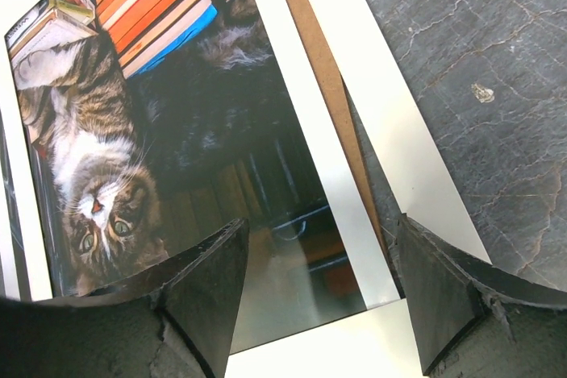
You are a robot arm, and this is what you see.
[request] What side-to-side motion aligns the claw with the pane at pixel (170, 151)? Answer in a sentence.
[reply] Centering the tool tip on the pane at pixel (170, 151) calls for a sideways translation of 9.3 cm left.
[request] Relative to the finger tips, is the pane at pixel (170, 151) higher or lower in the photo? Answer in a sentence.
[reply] In the photo, the pane at pixel (170, 151) appears higher than the finger tips.
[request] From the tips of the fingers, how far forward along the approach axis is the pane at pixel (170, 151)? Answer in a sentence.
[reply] Counting only the direction the gripper points, the pane at pixel (170, 151) is ahead of the jaw tips by 6.7 cm.
